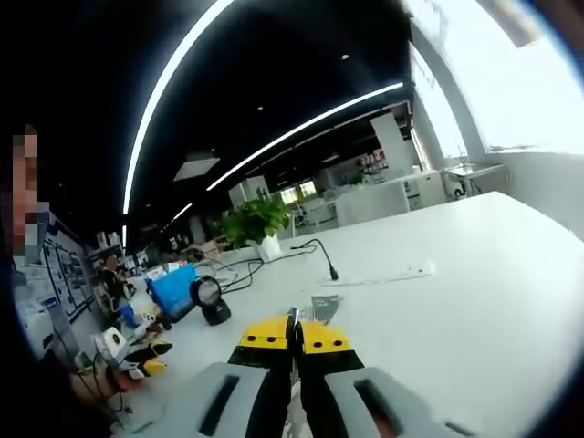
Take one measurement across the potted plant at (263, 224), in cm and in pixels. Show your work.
True size: about 31.9 cm
Endpoints: (235, 246), (286, 208)
Size in the image = sqrt((286 - 235)^2 + (246 - 208)^2) = 64 px
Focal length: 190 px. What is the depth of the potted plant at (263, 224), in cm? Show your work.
Distance = focal length * true size / size in the image = 190 * 31.9 / 64 = 94.7 cm
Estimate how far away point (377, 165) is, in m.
5.284
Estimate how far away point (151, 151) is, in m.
2.467
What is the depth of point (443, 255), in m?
0.379
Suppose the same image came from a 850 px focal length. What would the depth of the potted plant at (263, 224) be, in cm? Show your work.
Distance = focal length * true size / size in the image = 850 * 31.9 / 64 = 423.7 cm
